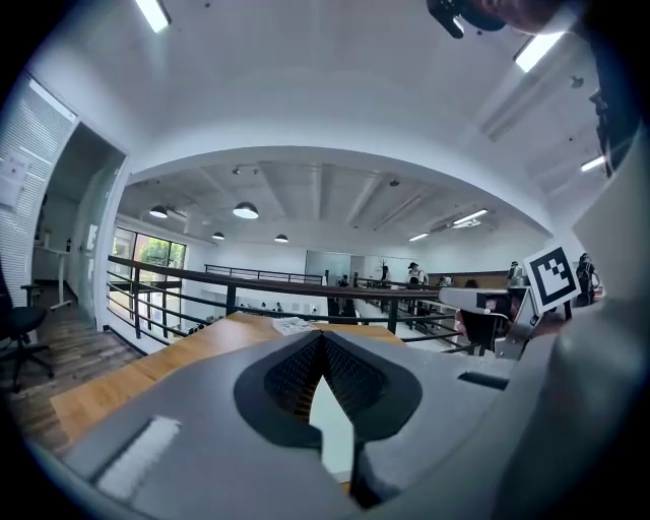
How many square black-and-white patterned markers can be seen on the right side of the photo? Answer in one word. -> One
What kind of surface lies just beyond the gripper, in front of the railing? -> It is a light brown wooden tabletop.
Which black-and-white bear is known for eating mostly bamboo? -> The giant panda
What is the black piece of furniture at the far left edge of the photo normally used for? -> It is an office chair, used for sitting on, often at a desk.
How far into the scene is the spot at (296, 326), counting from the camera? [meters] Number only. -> 0.75
